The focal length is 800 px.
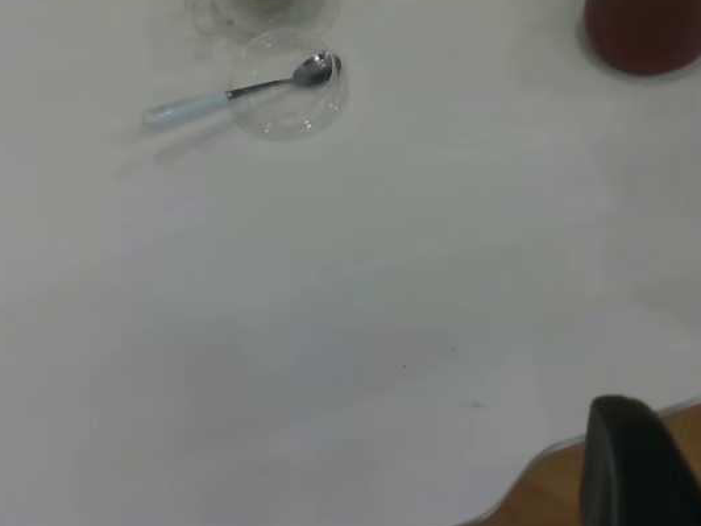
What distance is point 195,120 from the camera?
0.589 metres

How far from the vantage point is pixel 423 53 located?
1.954 ft

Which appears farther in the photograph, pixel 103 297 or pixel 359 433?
pixel 103 297

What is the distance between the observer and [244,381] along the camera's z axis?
49.9 centimetres

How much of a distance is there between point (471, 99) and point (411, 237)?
11.8cm

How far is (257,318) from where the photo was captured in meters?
0.517

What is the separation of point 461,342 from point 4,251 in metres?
0.311

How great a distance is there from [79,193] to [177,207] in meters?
0.071

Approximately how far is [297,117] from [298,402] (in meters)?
0.210

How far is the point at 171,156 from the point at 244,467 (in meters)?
0.229

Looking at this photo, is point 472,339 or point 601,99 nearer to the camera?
point 472,339

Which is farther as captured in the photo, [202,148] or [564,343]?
[202,148]

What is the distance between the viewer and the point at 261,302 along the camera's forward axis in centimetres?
52.1

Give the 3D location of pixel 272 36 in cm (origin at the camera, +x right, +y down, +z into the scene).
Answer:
(-5.9, -17.1, 61.6)

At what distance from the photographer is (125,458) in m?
0.486

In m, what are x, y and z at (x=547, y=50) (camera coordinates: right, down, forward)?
(0.143, -0.155, 0.586)

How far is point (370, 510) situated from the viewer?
0.458 meters

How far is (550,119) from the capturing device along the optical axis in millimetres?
560

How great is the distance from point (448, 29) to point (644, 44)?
0.141 meters

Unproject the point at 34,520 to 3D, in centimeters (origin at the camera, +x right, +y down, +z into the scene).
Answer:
(-18.1, 14.8, 47.5)

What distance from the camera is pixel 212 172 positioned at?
1.864 ft
